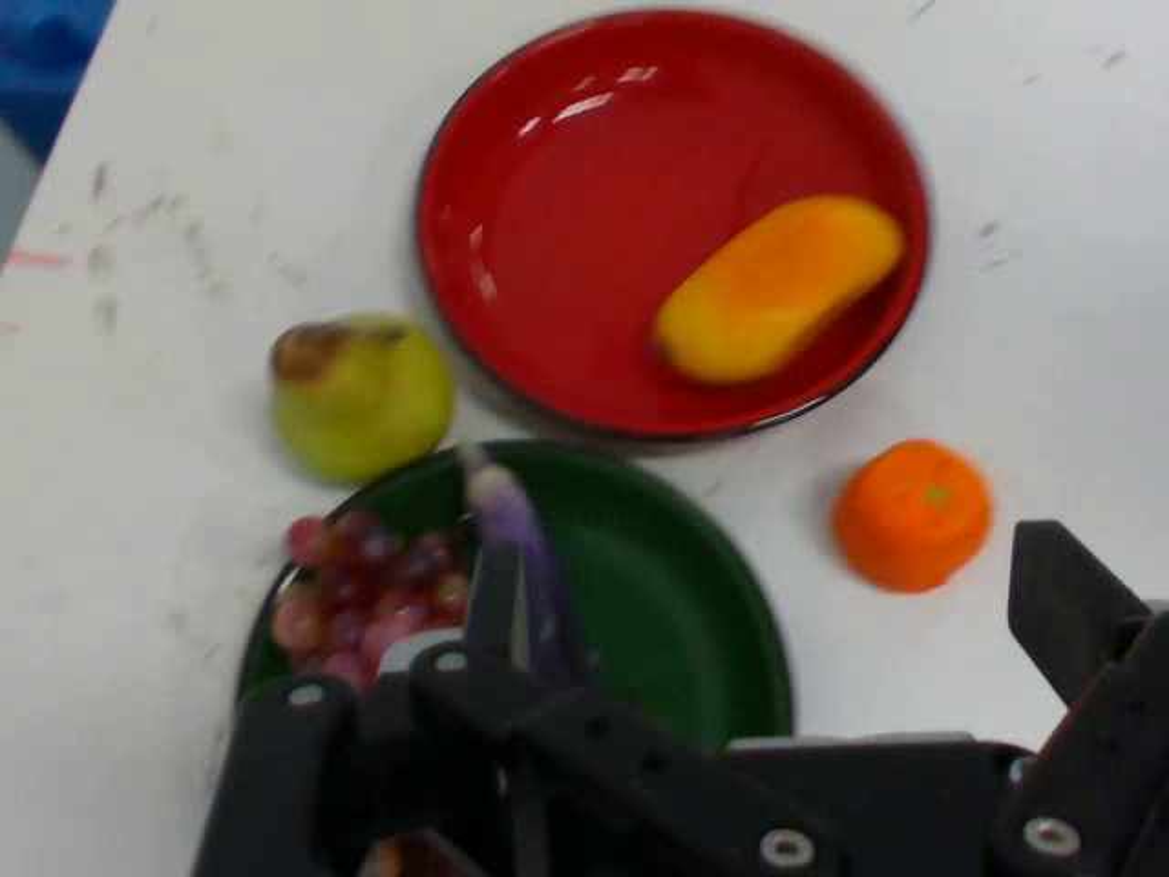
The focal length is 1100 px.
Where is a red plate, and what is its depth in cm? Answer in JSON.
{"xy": [550, 220], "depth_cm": 54.5}
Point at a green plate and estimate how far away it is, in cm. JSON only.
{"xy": [695, 585], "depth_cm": 46.6}
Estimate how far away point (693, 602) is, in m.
0.466
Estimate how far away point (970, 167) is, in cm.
56.1
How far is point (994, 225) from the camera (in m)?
0.547
